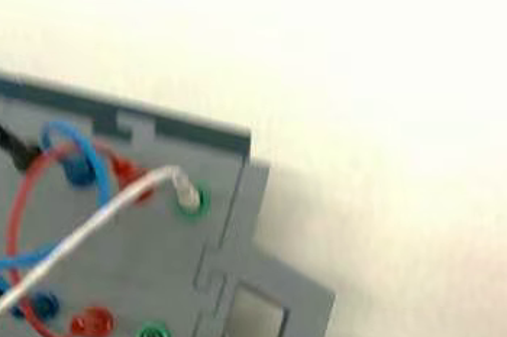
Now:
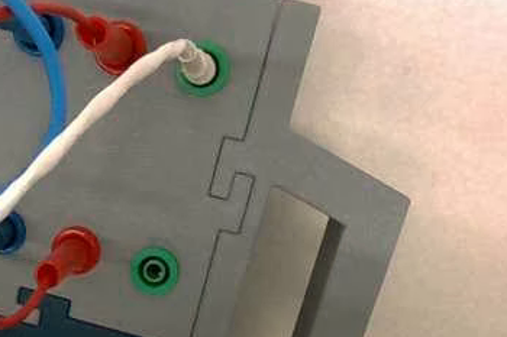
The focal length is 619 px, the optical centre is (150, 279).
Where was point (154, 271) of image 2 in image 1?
out of view
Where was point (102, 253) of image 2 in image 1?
[114, 325]
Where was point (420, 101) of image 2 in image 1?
[355, 245]
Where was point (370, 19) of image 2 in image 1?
[315, 186]
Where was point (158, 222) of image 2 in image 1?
[157, 304]
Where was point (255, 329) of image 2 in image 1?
out of view
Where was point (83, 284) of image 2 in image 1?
out of view
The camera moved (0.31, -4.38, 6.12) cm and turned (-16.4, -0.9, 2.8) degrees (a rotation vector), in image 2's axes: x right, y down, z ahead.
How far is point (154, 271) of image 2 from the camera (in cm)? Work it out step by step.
Match in image 1: out of view, so can't triangulate
Depth by eye ≈ 18.3 cm
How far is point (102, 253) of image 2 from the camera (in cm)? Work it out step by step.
Match in image 1: (114, 325)
Lens distortion: small
With the camera's turn undone = (114, 325) rotated by (16.4, 0.9, -2.8) degrees = (121, 147)
Shift in y = 147 - 253 = -106 px
Pixels from centre = 147 - 279 = -132 px
Depth = (focal length × move down - pixels from centre × move ahead) / shift = (619 × (-4.38) - (-132) × 6.12) / (-106) = (-2711.22 - (-807.84)) / (-106) = -1903.38 / (-106) = 18.0 cm
